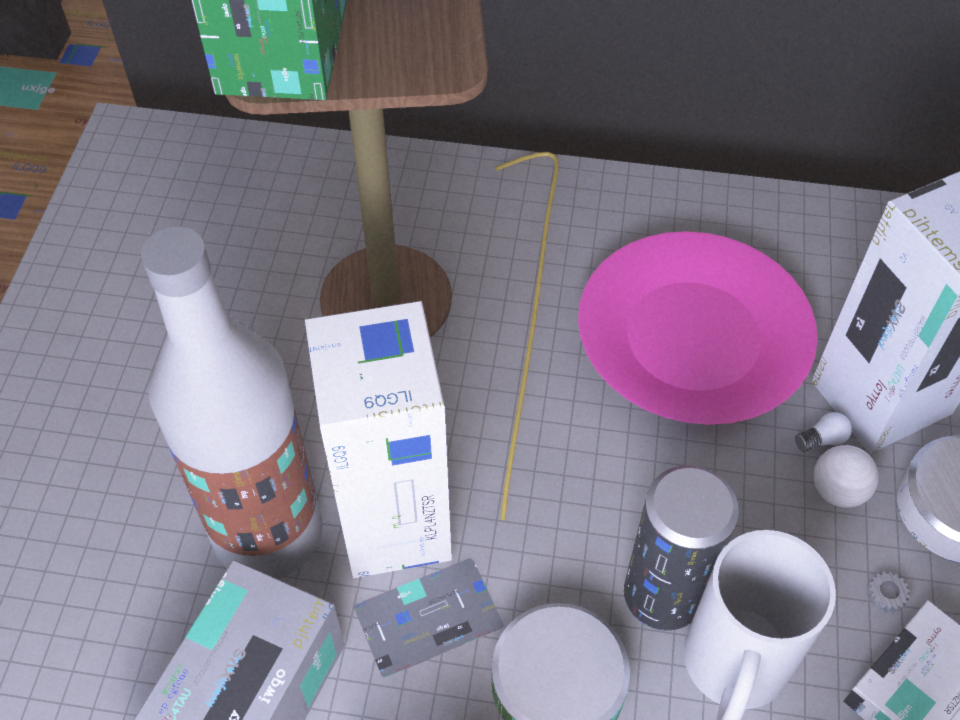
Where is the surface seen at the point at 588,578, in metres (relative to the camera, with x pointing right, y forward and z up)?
(0.073, 0.786, -0.147)

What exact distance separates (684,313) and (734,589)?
24.4 cm

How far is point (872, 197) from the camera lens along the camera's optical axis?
0.98 metres

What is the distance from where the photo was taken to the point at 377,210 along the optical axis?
2.672 feet

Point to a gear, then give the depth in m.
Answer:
(894, 585), 0.778 m

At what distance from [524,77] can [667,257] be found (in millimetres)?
238

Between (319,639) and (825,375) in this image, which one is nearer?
(319,639)

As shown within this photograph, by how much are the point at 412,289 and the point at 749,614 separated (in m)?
0.35

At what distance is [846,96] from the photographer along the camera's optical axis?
39.80 inches

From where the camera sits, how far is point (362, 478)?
0.68 m

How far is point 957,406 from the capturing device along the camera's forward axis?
0.86 meters

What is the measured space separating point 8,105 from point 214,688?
1.55m

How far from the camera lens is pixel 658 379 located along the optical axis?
0.87 metres

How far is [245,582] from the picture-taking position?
70.9 centimetres

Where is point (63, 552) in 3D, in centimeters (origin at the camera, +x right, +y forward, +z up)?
(-28.4, 79.7, -13.1)

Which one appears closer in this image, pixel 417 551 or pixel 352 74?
pixel 352 74

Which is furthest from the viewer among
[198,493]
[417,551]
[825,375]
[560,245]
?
[560,245]

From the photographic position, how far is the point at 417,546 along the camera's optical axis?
2.509 feet
